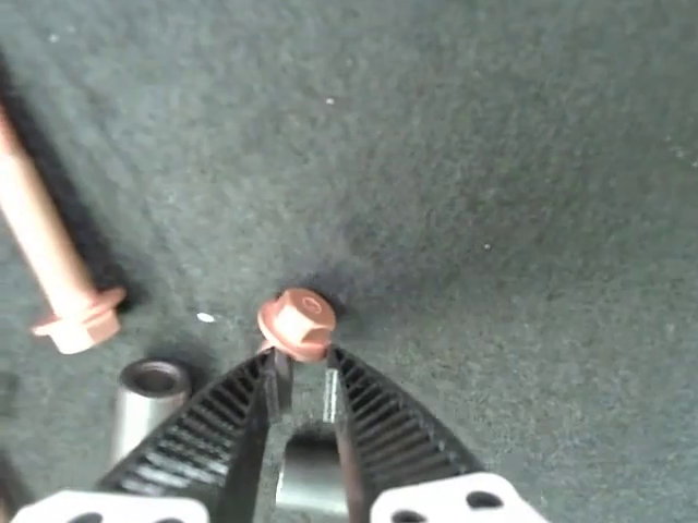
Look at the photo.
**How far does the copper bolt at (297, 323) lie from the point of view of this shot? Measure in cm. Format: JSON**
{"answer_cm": 11.4}

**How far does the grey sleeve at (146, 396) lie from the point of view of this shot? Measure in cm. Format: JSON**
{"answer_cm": 12.8}

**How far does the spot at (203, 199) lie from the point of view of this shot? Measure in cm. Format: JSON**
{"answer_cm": 11.9}

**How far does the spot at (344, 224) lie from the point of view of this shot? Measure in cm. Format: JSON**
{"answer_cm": 12.1}

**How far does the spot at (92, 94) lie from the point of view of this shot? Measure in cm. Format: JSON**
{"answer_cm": 10.9}

